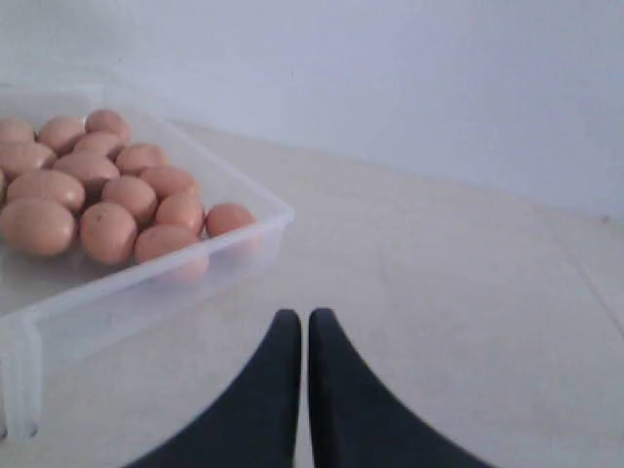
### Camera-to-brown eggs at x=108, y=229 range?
36.9 cm

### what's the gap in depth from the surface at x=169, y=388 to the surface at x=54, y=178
8.8 cm

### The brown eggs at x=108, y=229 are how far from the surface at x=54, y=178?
8.5 cm

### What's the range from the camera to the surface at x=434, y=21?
58.0 cm

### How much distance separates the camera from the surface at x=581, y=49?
58.8 cm

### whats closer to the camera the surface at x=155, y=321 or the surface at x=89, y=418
The surface at x=89, y=418

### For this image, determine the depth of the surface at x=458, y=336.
43.7 cm

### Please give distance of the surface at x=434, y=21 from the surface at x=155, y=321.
46.2 cm

